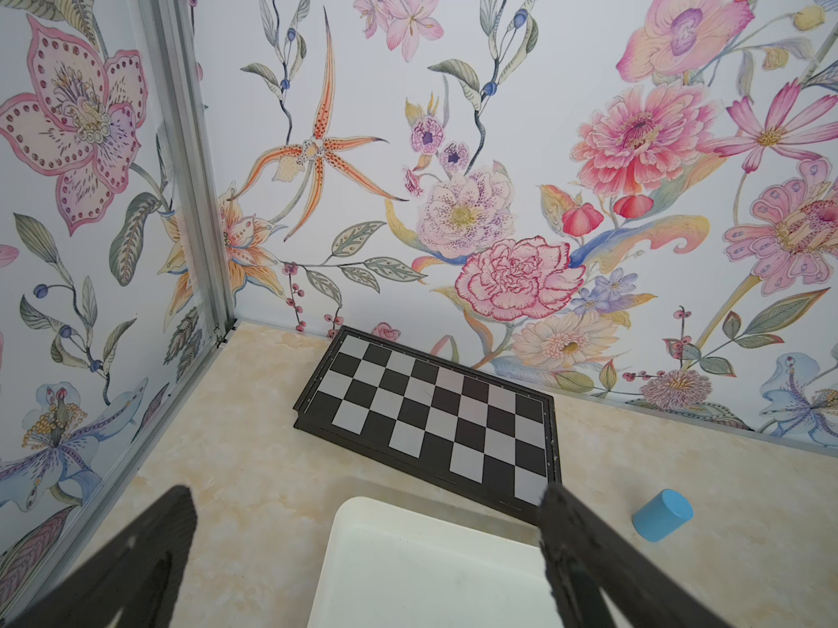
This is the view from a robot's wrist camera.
I'm curious how long the small blue cylinder is.
A. 3.8 inches B. 2.4 inches
B. 2.4 inches
the black-and-grey chequered board or the white storage box nearer to camera
A. the white storage box B. the black-and-grey chequered board
A. the white storage box
Estimate the camera's range to the small blue cylinder.
A. 14.7 inches B. 6.9 inches C. 1.5 inches D. 3.2 inches
A. 14.7 inches
How far is the white storage box seen at (424, 571) away from the small blue cylinder seen at (662, 514)?
A. 5.9 inches B. 10.2 inches
B. 10.2 inches
